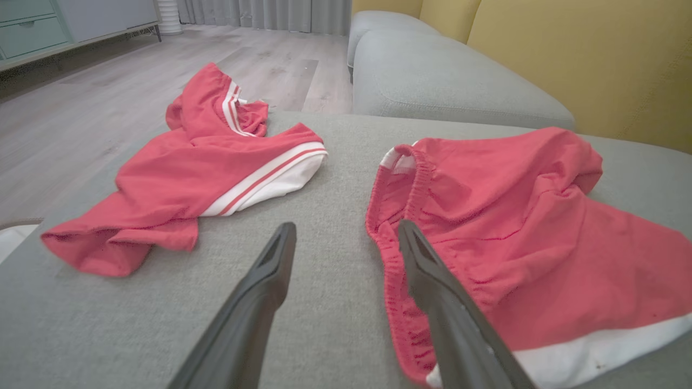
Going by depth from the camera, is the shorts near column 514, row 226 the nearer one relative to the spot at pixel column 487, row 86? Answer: Yes
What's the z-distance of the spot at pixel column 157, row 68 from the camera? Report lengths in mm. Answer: 1767 mm
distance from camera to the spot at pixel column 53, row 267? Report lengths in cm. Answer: 19.9 cm
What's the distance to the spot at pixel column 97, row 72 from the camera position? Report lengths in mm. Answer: 1639 mm
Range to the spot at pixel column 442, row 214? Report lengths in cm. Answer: 22.3 cm
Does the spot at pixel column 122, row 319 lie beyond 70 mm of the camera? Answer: Yes
